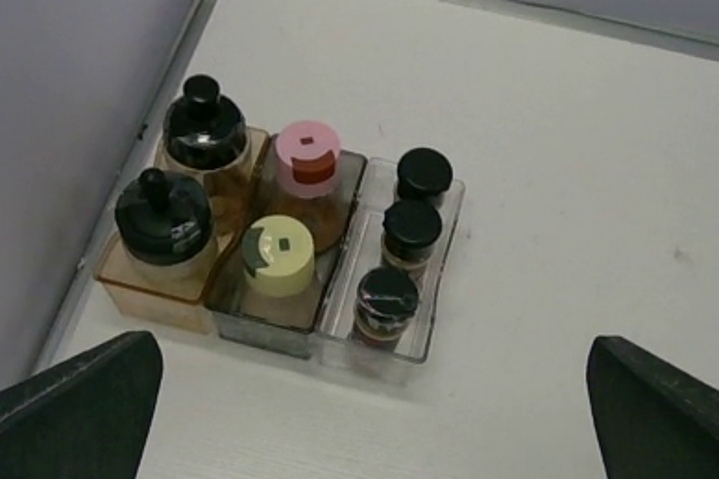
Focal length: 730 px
From the look of it, the black-capped jar at (385, 293) is forty-seven centimetres from the camera.
Moving straight along its axis, the tool tip reaches the level of the cap at (280, 243) after twenty-three centimetres.
From the hand's current position, the pink-capped jar at (307, 195) is to the left.
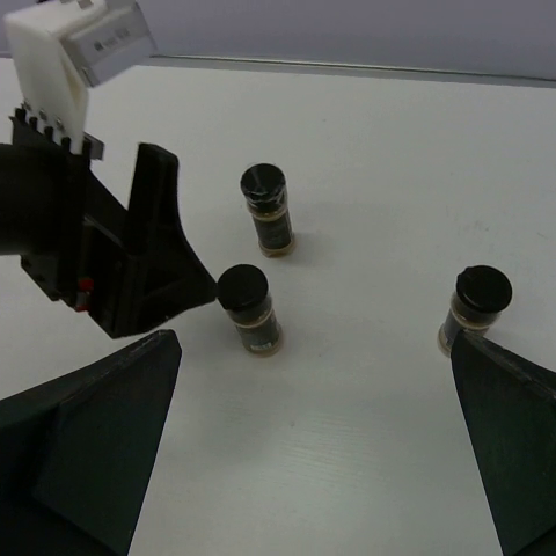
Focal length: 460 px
From the look of it, the black-capped spice jar at (263, 182) is forty centimetres from the camera.
Moving straight along its axis, the tool tip reaches the level of the black cap at (482, 286) after thirteen centimetres.
From the hand's current position, the black cap at (482, 286) is to the right.
